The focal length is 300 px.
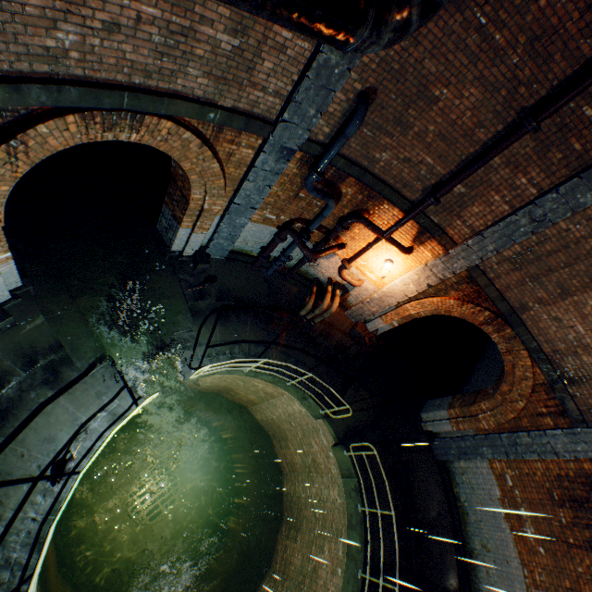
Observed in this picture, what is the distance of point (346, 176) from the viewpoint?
686 centimetres

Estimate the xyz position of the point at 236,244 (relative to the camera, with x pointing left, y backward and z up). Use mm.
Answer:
(1779, -8828, 1531)

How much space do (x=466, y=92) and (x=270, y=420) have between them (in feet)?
39.6

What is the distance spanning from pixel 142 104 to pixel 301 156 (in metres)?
3.13

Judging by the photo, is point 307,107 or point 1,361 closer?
point 307,107

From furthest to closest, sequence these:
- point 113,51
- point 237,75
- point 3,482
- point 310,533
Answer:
point 310,533, point 3,482, point 237,75, point 113,51

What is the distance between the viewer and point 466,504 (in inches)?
368

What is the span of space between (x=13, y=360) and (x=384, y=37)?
812 cm

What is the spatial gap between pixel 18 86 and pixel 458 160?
7170mm

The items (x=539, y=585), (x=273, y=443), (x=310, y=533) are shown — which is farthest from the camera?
(x=273, y=443)

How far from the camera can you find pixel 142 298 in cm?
795

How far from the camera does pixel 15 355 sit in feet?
19.2

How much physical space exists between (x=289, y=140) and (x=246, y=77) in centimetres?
132

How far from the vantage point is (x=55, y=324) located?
258 inches

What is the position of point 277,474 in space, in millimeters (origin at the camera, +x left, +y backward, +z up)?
(838, -13086, -7913)

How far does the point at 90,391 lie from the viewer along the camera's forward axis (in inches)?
250

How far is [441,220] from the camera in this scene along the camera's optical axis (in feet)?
24.4

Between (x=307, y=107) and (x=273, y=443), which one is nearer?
(x=307, y=107)

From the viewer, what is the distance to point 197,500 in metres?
15.8

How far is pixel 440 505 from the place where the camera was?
380 inches

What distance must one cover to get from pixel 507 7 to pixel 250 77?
3.89m

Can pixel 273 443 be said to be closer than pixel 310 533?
No

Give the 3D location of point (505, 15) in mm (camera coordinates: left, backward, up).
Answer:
(-3113, -4398, 4172)
